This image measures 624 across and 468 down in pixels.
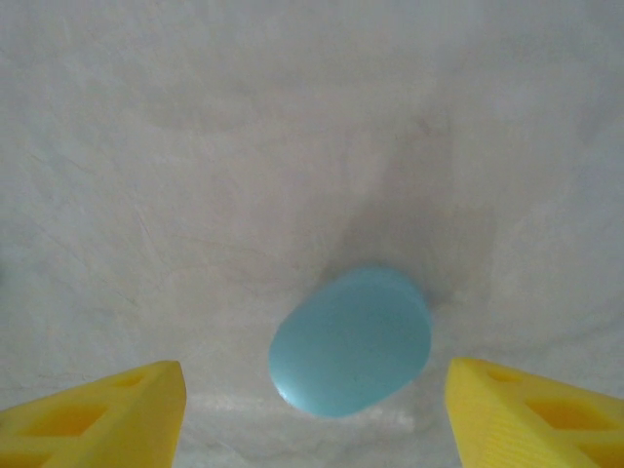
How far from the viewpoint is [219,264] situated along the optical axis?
6.23 inches

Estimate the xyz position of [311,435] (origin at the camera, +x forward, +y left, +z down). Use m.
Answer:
(0.167, -0.002, 0.088)

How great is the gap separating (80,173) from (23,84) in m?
0.044

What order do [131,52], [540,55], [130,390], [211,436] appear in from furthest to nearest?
[211,436] > [131,52] > [540,55] > [130,390]

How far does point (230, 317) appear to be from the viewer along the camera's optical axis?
0.163 meters

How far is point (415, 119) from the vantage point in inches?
5.02

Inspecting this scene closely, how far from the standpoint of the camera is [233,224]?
15.3 centimetres

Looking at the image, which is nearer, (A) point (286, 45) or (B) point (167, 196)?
(A) point (286, 45)

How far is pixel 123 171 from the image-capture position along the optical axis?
159 mm

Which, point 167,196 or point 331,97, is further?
point 167,196

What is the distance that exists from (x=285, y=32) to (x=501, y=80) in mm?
73

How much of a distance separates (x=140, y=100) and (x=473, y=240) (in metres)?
0.136

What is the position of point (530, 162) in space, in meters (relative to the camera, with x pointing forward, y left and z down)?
(0.122, -0.072, -0.023)

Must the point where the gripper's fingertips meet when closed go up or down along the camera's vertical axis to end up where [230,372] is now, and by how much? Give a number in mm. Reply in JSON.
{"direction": "down", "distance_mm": 26}

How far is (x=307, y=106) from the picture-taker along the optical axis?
13.5cm

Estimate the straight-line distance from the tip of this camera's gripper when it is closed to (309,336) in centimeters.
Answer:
3.5

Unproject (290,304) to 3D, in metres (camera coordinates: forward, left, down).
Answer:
(0.155, 0.007, 0.028)

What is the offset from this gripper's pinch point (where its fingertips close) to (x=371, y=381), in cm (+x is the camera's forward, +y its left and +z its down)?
(3.3, -2.0, 1.3)

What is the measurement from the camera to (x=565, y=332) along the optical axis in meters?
0.131

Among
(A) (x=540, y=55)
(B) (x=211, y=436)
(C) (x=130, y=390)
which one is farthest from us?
(B) (x=211, y=436)

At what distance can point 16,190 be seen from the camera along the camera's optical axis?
0.577ft

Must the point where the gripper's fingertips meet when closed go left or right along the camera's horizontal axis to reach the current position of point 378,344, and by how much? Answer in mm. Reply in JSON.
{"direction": "right", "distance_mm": 21}

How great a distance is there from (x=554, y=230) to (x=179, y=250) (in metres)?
0.140

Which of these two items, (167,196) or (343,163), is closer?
(343,163)

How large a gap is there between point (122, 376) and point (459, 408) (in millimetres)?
74

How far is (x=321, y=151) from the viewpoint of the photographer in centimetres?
13.8

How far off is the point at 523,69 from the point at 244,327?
137 mm
